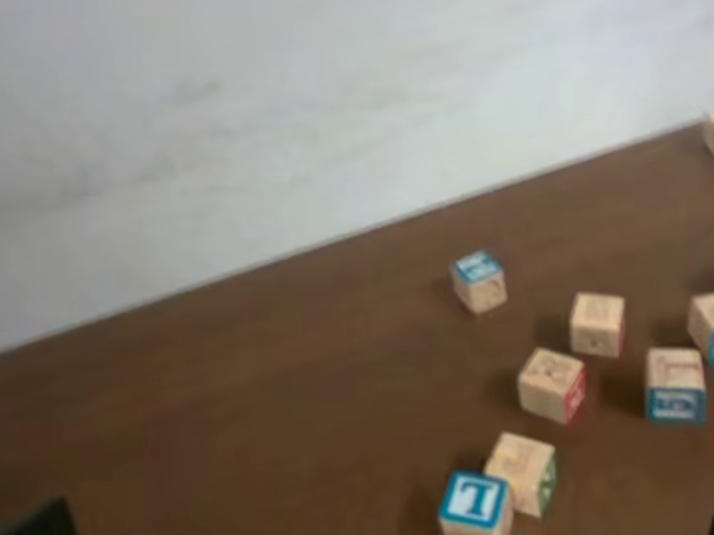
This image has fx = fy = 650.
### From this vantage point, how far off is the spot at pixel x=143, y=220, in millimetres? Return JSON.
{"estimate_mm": 578}

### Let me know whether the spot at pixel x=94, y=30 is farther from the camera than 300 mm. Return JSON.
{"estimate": true}

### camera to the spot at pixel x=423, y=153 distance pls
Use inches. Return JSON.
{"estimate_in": 23.3}

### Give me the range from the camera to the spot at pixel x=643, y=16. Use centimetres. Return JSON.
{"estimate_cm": 55.9}

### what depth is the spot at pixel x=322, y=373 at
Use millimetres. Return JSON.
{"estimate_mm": 486}

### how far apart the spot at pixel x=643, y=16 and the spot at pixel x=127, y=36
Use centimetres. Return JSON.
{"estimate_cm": 42.9}

